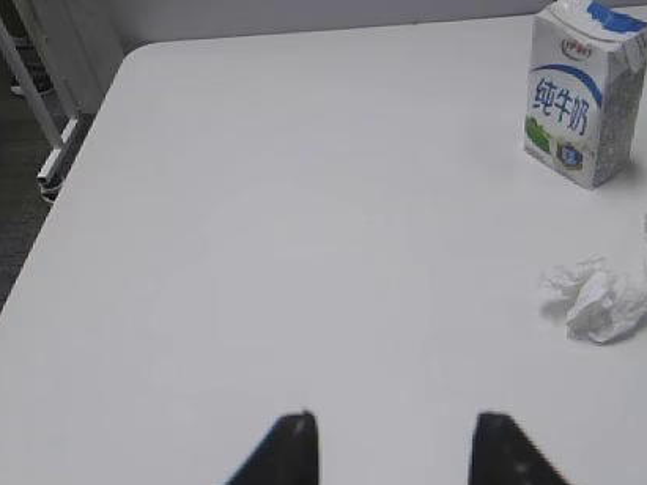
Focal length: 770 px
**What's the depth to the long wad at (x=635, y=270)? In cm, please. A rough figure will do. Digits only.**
45

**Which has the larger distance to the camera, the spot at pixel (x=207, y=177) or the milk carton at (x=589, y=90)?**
spot at pixel (x=207, y=177)

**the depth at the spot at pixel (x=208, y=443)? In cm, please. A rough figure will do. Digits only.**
40

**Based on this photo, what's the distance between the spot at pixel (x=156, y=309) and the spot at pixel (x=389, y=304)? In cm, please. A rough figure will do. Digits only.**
14

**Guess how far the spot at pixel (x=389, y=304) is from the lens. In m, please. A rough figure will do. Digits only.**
0.45

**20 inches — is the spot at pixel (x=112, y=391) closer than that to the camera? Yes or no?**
Yes.

